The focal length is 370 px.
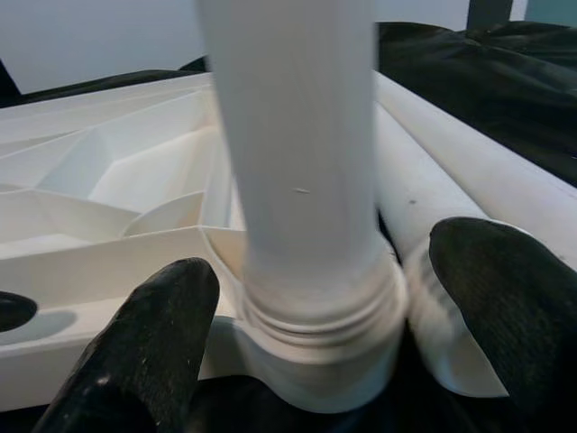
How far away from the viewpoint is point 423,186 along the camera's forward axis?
0.153 m

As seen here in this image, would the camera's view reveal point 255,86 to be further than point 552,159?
No

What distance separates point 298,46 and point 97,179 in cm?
25.9

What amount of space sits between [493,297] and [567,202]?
8.7cm

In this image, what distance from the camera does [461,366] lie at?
0.097 meters

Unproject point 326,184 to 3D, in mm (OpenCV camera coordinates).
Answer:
(8, -6, 79)

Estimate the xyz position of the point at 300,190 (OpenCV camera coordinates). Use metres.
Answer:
(0.003, -0.005, 0.079)

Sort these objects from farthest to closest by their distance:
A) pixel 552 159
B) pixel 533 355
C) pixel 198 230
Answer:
pixel 552 159
pixel 198 230
pixel 533 355

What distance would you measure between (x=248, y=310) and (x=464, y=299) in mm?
58

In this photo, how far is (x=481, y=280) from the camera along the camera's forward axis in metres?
0.078

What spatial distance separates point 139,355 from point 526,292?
0.070 m

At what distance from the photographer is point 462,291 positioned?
8.4cm

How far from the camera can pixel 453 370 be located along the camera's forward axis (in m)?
0.100

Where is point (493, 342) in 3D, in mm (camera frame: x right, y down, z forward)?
(41, 26, 73)

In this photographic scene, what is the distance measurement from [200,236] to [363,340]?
78 millimetres

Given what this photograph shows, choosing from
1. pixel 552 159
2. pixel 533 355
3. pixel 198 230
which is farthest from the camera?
pixel 552 159

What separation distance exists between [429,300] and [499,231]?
0.031 meters

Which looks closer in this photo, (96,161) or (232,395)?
(232,395)

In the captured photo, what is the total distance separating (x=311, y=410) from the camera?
11.4 cm

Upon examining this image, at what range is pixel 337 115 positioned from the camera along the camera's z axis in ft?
0.235

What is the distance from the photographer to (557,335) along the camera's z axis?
6.0 centimetres

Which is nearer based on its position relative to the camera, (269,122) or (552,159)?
(269,122)

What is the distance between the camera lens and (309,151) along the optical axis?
0.240 ft
